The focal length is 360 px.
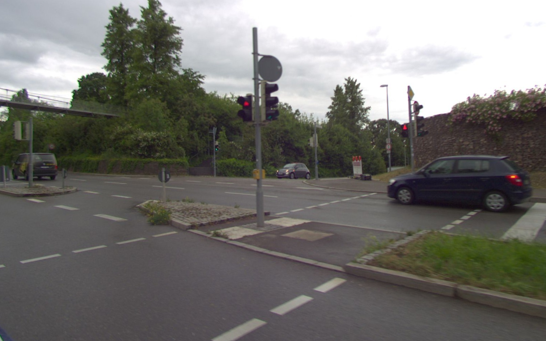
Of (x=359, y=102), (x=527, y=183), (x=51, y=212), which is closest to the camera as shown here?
(x=527, y=183)

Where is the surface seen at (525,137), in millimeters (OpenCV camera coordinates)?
(11430, -1438, 15982)

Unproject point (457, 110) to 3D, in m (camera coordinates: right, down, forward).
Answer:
(9.20, -2.90, 17.64)

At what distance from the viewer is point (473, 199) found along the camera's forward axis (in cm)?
961

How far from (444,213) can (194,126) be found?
3353 centimetres

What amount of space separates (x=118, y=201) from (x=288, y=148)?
28.4 meters

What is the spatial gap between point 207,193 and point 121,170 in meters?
19.2

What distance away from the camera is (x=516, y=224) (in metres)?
8.81

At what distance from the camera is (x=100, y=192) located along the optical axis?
17.4 m

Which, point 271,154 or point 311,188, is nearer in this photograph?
point 311,188

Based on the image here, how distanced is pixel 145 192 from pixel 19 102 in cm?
2705

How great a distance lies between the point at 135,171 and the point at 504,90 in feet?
90.1

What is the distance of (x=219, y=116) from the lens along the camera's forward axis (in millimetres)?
41357

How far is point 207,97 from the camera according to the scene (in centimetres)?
4464

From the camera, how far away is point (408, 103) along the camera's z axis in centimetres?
1428

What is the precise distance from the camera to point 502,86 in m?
17.0

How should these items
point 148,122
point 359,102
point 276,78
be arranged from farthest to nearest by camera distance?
point 359,102 → point 148,122 → point 276,78

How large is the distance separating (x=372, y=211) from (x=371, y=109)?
151 ft

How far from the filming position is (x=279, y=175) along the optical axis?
3231 centimetres

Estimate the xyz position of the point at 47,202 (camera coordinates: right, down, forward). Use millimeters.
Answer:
(-8106, 1102, 13278)

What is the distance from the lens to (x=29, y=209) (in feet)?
37.3

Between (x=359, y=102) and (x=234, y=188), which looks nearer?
(x=234, y=188)

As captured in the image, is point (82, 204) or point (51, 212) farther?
point (82, 204)
